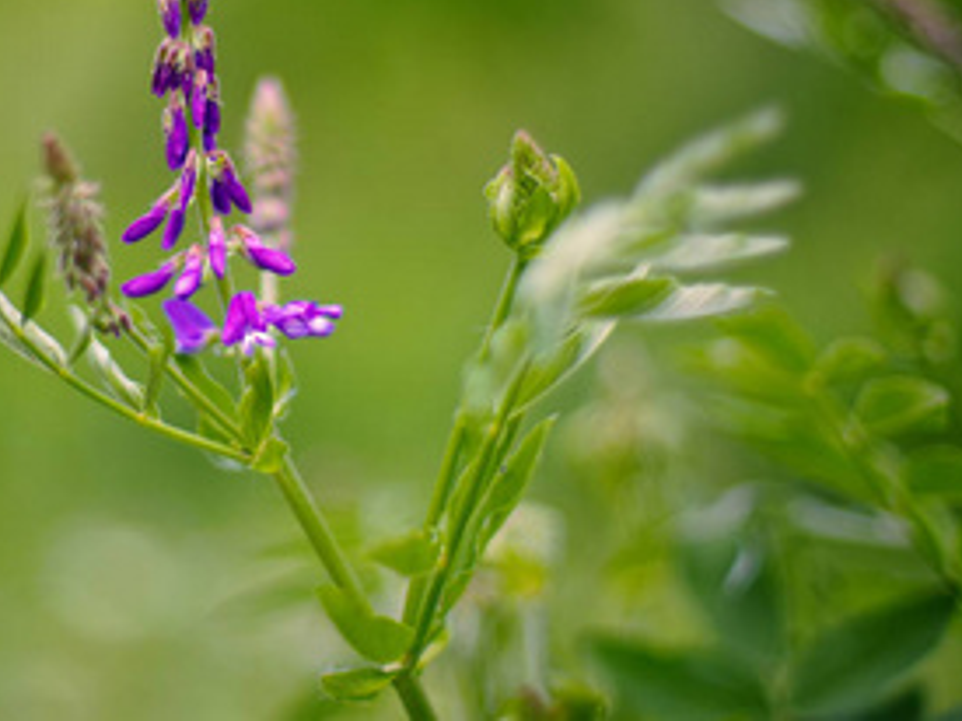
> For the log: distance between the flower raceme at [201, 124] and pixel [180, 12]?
roughly 0.02 m
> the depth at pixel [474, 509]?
roughly 0.29 m
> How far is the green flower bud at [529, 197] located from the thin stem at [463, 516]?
roughly 0.05 m
